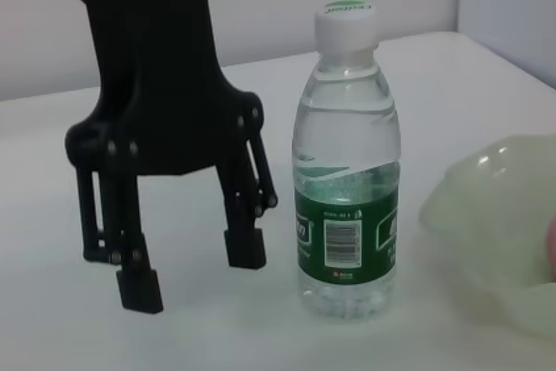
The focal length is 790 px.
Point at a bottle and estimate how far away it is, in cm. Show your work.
Pixel: (345, 167)
Endpoints: (346, 1), (346, 317)
Apparent span = 317 - 1 = 316 px
Physical span: about 17.8 cm
Distance = focal length * physical span / apparent span = 790 * 17.8 / 316 = 44.5 cm
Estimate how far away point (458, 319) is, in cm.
47.7
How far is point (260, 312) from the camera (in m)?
0.497
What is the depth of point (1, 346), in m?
0.488
